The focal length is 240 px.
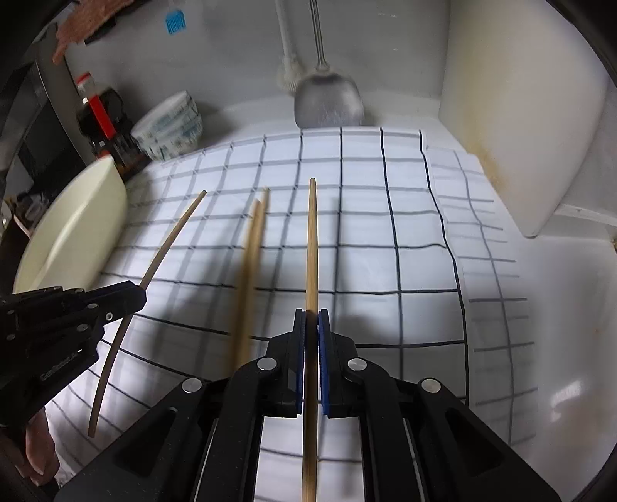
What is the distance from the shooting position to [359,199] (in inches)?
8.58

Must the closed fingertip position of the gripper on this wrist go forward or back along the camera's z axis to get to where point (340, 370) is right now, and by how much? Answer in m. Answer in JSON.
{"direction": "back", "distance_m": 0.053}

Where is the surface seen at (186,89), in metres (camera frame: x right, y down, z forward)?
(-0.222, -0.312, 0.298)

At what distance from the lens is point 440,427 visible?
0.146 ft

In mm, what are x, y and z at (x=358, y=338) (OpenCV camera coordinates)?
(32, 50, 150)

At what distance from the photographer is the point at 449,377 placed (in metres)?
0.121

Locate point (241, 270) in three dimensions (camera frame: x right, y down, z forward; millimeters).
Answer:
(-56, 6, 190)

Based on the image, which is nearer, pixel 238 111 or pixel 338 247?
pixel 338 247

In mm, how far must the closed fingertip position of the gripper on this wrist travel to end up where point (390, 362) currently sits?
58

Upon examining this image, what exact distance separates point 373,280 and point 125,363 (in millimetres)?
229

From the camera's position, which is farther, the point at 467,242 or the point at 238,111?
the point at 238,111

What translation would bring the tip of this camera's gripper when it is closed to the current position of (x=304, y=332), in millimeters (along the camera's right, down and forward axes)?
(-3, -7, -32)

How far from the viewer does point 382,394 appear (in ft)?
0.199

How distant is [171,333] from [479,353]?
23.8 cm

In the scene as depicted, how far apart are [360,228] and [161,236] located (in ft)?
0.707

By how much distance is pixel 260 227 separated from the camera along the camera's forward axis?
21.1 cm

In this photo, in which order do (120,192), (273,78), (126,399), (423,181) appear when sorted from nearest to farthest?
(126,399) < (423,181) < (120,192) < (273,78)

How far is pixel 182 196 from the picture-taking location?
0.868ft

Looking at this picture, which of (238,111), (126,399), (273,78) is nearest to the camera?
(126,399)

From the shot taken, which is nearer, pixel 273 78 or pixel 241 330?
pixel 241 330

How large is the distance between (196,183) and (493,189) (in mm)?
364

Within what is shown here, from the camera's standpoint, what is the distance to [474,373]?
0.388 ft

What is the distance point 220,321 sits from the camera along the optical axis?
0.553ft

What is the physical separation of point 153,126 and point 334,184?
277 millimetres

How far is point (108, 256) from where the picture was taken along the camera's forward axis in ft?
0.752

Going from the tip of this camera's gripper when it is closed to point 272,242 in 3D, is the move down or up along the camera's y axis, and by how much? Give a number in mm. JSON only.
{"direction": "up", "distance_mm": 55}

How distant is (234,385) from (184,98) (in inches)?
15.10
